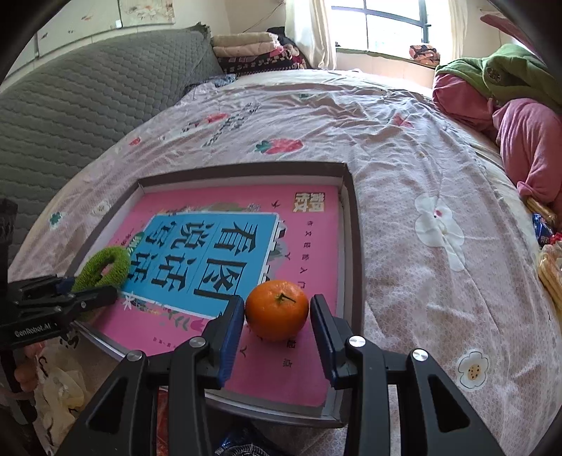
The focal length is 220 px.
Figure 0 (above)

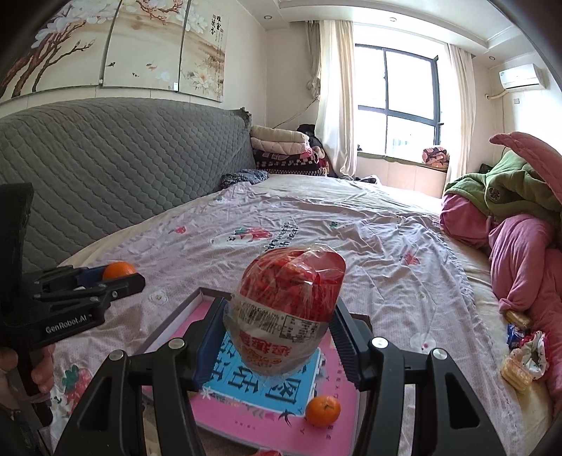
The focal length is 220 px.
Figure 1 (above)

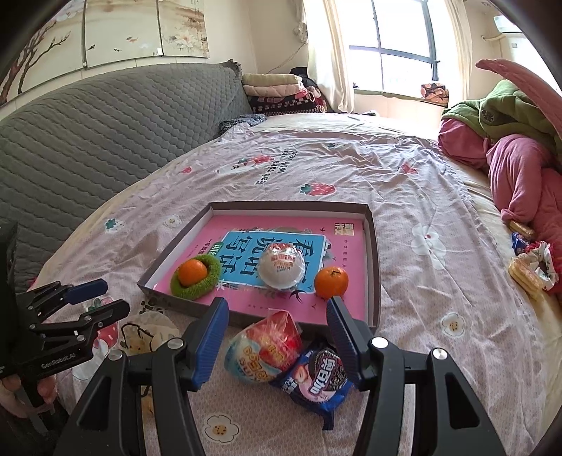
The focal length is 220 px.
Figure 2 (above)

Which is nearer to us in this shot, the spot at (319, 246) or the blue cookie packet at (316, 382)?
blue cookie packet at (316, 382)

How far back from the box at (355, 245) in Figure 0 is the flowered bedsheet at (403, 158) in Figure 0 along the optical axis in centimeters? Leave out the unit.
11.5

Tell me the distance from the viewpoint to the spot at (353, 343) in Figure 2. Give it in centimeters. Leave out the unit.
7.7

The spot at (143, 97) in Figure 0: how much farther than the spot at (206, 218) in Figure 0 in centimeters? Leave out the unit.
47.9

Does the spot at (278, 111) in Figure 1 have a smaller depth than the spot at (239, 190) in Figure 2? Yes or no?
No

